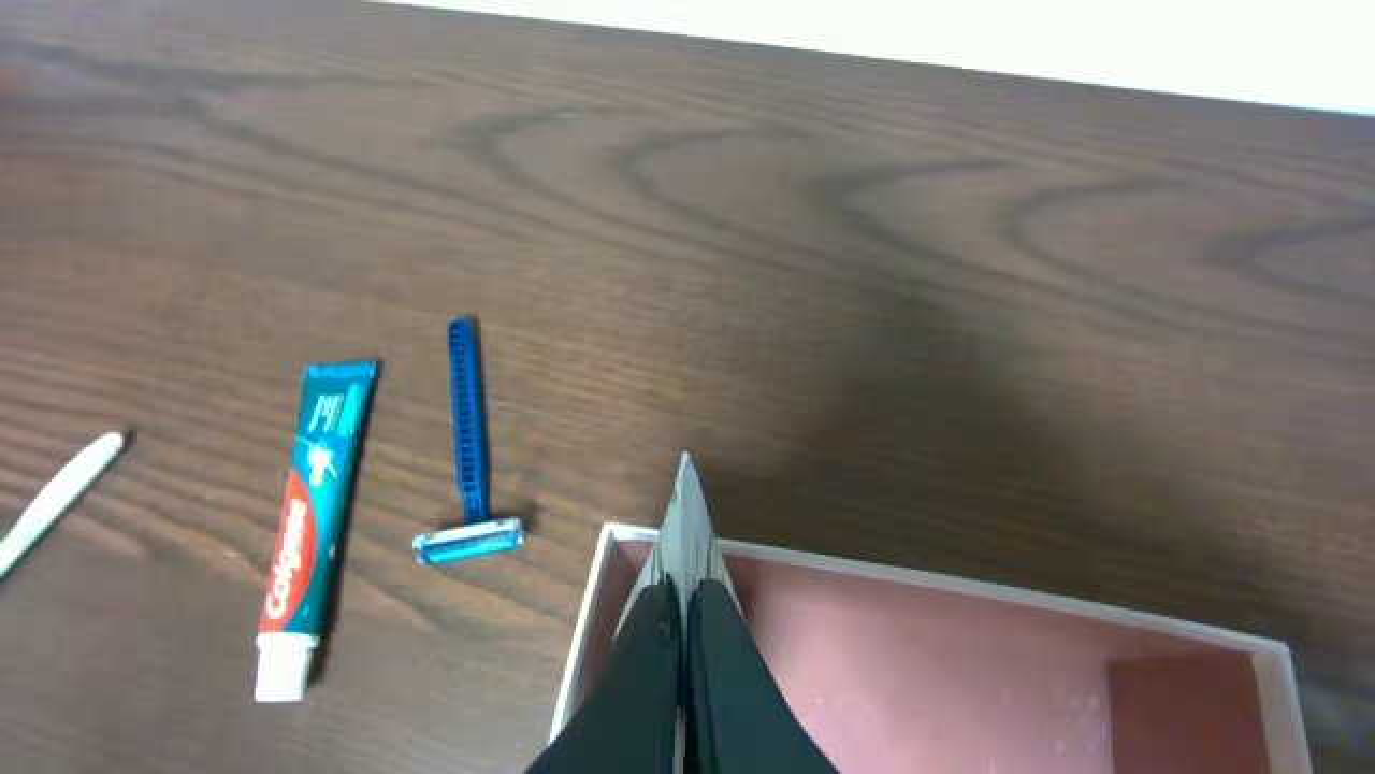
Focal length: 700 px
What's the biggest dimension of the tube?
14.5 cm
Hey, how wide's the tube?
2.4 cm
